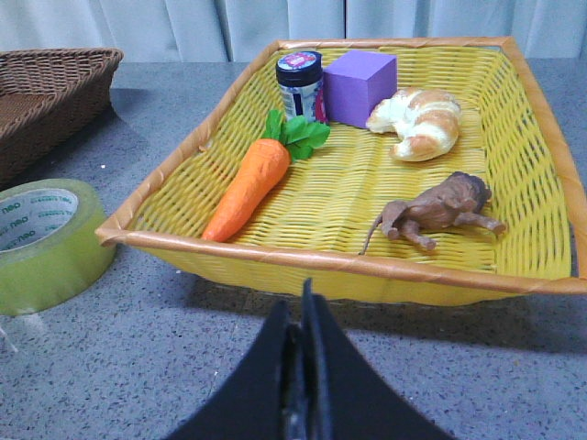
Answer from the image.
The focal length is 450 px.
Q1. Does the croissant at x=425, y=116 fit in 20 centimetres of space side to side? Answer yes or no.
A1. Yes.

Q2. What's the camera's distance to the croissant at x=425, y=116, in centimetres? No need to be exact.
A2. About 43 centimetres.

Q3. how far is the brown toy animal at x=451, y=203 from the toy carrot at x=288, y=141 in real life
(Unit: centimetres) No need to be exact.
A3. About 18 centimetres.

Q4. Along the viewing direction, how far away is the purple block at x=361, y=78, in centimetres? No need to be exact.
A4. About 46 centimetres.

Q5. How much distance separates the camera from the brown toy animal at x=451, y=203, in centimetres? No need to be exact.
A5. About 33 centimetres.

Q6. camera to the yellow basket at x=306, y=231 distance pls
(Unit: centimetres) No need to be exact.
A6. About 37 centimetres.

